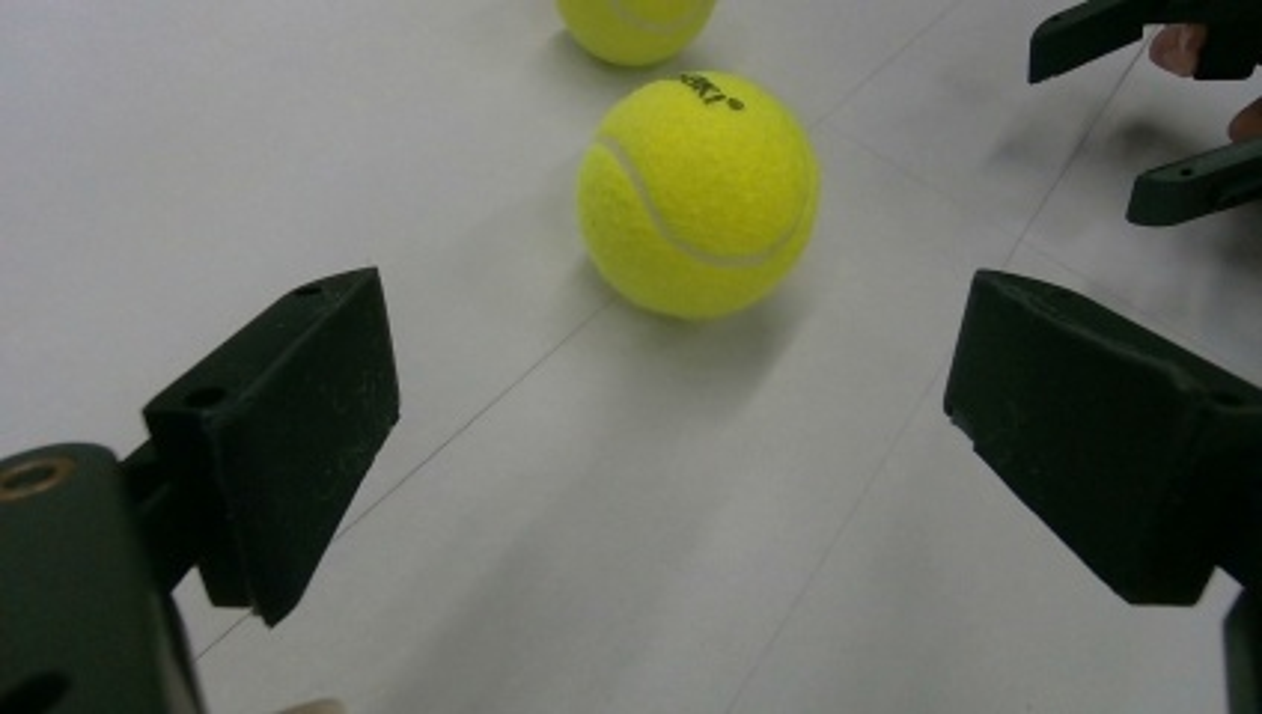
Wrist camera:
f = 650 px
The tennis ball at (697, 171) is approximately 61 mm in width.
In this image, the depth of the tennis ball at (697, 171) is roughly 149 mm.
